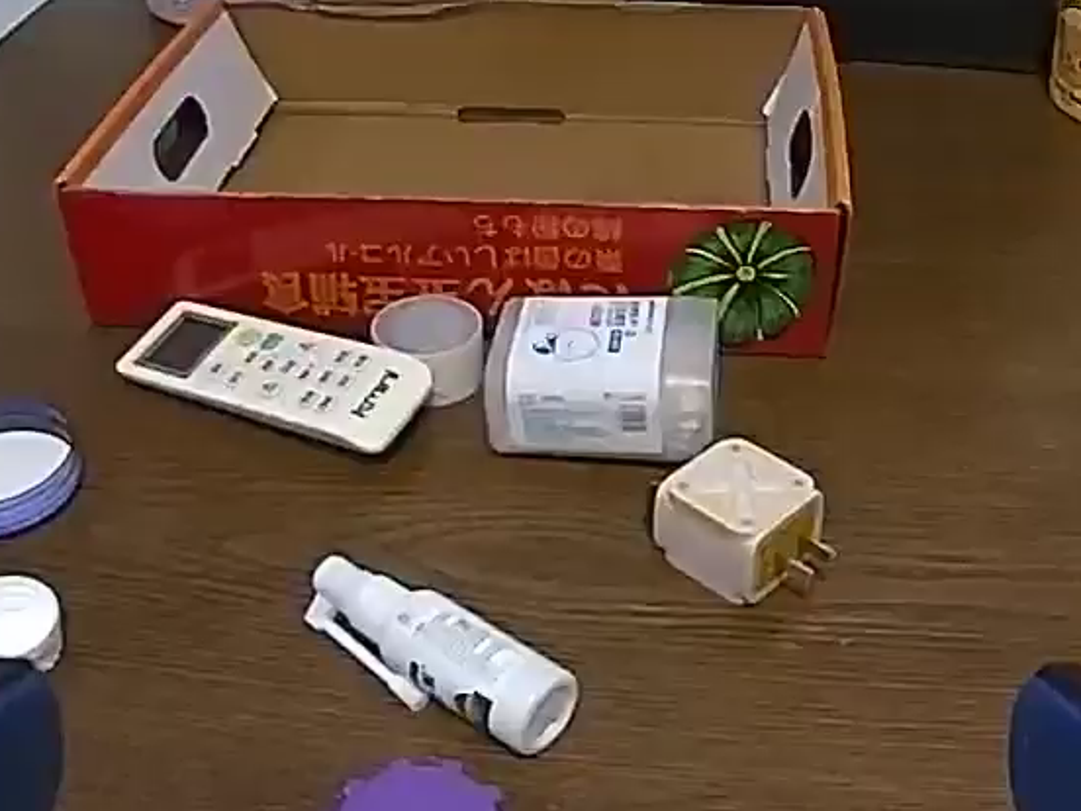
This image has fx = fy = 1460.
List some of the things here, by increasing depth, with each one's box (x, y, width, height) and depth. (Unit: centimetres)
white tube bottle: [311, 554, 269, 202], 41.4 cm
clear plastic jar: [482, 296, 239, 166], 52.2 cm
white remote control: [116, 302, 315, 152], 54.6 cm
white bottle cap: [368, 294, 118, 115], 58.4 cm
red cardboard box: [57, 2, 793, 355], 75.2 cm

